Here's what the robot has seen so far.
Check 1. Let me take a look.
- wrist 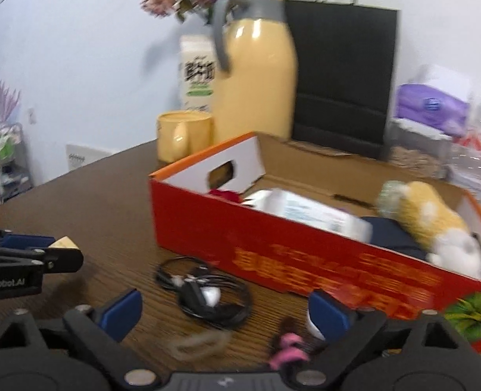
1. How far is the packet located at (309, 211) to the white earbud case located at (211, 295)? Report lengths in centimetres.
Straight line: 9.4cm.
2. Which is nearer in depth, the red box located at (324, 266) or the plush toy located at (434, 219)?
The red box, I think.
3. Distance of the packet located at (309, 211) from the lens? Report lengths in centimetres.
Somewhere near 20.8cm.
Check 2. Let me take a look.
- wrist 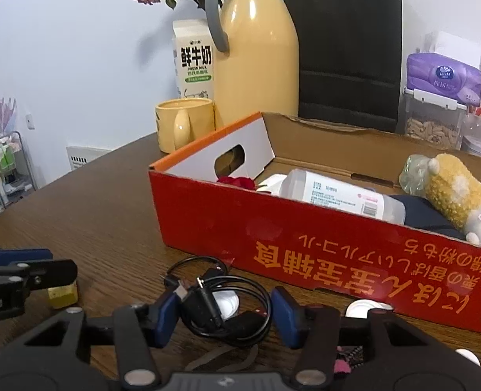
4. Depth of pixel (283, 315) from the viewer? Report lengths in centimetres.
Roughly 10.2cm from the viewpoint.
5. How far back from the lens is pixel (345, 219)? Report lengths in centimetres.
Somewhere near 15.2cm.
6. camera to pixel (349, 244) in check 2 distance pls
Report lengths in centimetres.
It's 15.9cm away.
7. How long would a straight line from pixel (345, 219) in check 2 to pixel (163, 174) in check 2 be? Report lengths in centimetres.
Somewhere around 12.4cm.
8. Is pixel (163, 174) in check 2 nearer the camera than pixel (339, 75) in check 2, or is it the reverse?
Closer: pixel (163, 174) in check 2
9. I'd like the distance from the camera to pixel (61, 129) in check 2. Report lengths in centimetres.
109.7cm, roughly.
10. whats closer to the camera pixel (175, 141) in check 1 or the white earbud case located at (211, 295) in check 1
The closer one is the white earbud case located at (211, 295) in check 1.
